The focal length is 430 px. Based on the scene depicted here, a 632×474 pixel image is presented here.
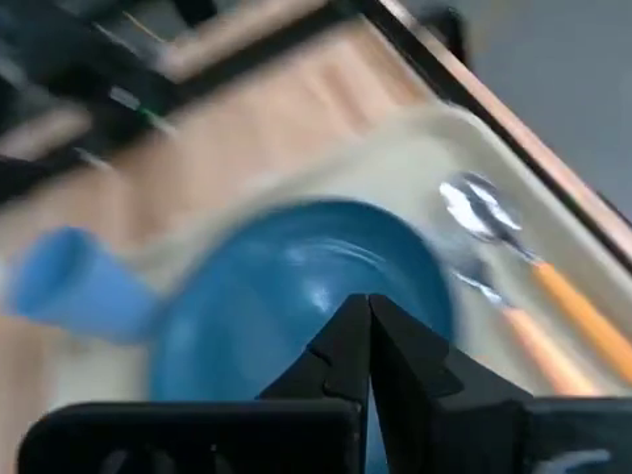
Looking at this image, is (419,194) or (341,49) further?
(341,49)

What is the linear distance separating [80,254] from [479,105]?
0.377 meters

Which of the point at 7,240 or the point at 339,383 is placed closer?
the point at 339,383

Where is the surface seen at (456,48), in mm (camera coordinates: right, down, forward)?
(158, -213, 474)

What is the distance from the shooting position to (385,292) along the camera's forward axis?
33.8 centimetres

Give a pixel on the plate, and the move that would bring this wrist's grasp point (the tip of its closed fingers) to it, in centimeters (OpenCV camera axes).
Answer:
[298, 303], offset (-2.9, 3.8, 25.5)

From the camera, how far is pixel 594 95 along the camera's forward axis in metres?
1.372

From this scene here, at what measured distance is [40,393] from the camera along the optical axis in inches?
16.40

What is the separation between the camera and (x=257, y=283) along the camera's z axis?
380 mm

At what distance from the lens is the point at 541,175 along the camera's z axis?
0.339m

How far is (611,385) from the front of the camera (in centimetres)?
25.7

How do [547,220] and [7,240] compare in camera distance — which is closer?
[547,220]

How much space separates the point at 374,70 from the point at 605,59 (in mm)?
1380

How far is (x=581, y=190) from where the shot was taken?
31.9cm

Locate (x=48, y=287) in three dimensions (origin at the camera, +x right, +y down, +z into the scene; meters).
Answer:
(-0.217, 0.041, 0.350)

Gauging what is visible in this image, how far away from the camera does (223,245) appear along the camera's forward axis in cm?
38.2

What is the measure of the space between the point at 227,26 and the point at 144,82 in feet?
0.581

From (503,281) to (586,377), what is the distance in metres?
0.082
